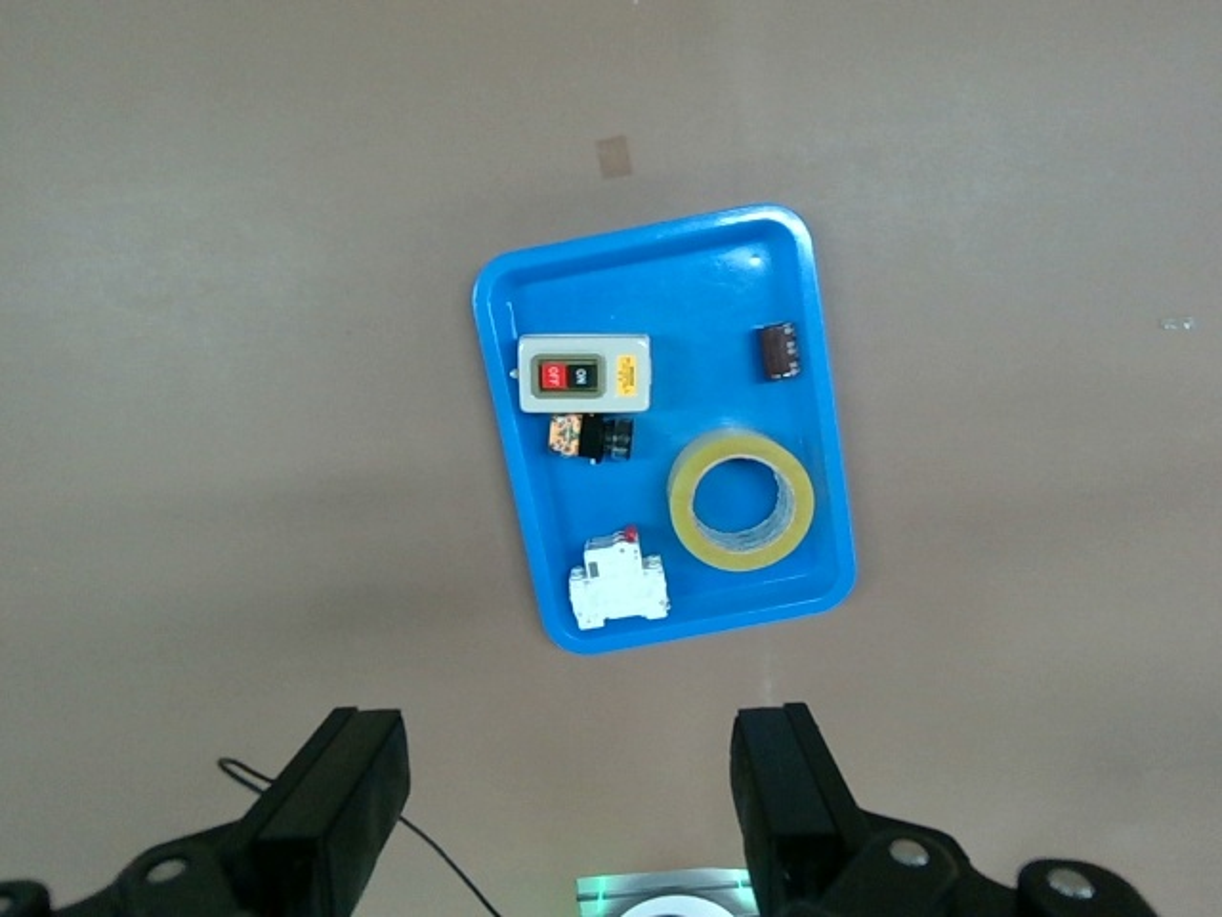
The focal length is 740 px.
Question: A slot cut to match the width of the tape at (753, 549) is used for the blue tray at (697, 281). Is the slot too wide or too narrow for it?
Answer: Too narrow

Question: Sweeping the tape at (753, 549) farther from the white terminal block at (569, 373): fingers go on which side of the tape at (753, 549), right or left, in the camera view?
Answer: Left

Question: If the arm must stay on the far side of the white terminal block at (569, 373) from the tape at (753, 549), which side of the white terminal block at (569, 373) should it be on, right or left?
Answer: Left

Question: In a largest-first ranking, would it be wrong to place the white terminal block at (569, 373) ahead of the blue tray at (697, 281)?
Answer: Yes

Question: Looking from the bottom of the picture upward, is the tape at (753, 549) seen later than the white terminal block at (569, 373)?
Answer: No

